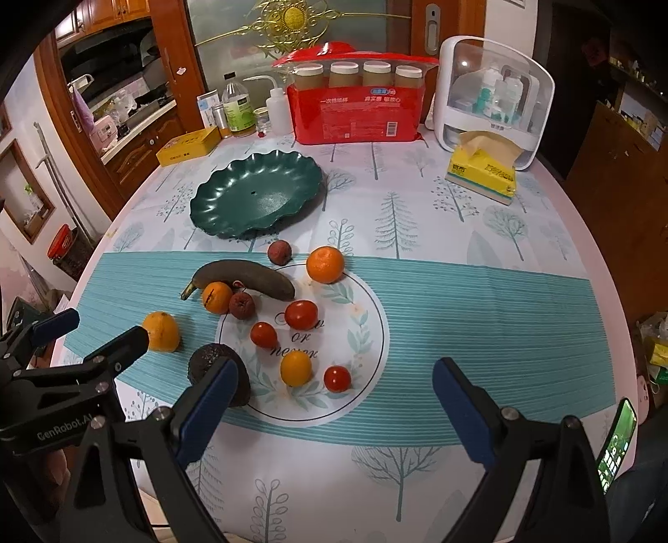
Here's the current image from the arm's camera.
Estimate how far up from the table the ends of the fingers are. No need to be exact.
133 millimetres.
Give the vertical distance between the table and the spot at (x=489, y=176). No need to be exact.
45 millimetres.
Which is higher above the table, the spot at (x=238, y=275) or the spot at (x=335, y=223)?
The spot at (x=238, y=275).
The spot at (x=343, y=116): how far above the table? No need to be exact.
73 millimetres.
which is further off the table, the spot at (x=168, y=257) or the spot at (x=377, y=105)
The spot at (x=377, y=105).
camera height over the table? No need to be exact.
262 millimetres.
